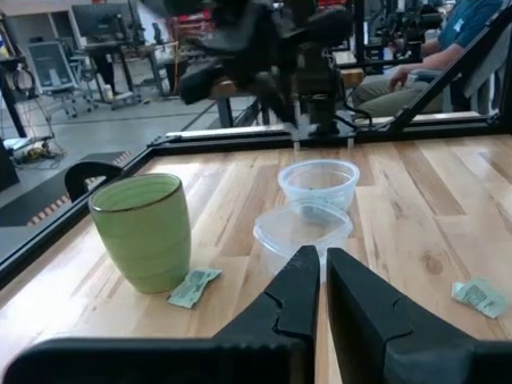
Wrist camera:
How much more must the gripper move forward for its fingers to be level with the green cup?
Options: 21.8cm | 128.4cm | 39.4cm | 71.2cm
21.8cm
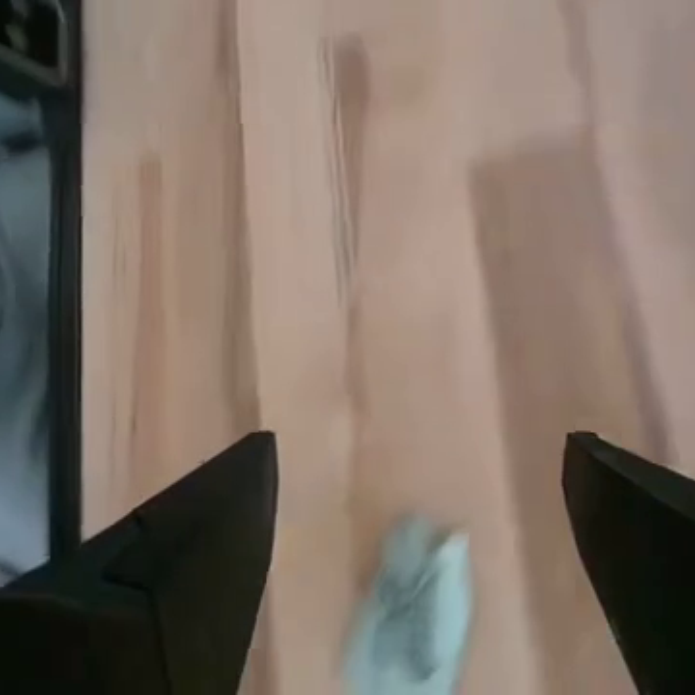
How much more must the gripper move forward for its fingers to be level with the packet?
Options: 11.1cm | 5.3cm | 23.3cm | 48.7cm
5.3cm
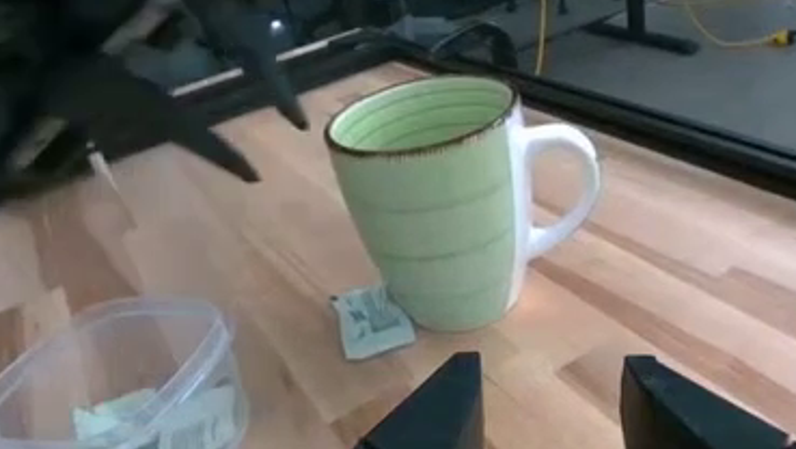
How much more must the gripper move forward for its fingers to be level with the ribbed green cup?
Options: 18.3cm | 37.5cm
18.3cm
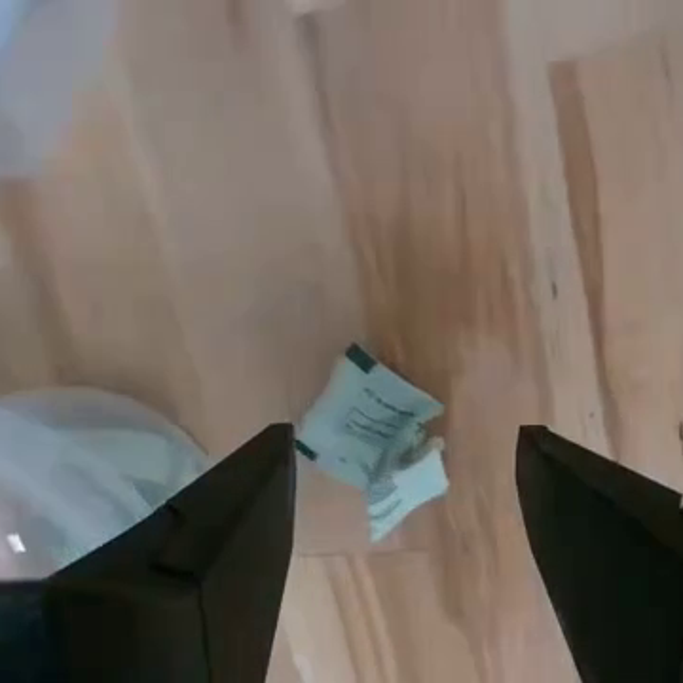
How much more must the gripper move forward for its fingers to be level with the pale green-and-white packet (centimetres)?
2.0cm
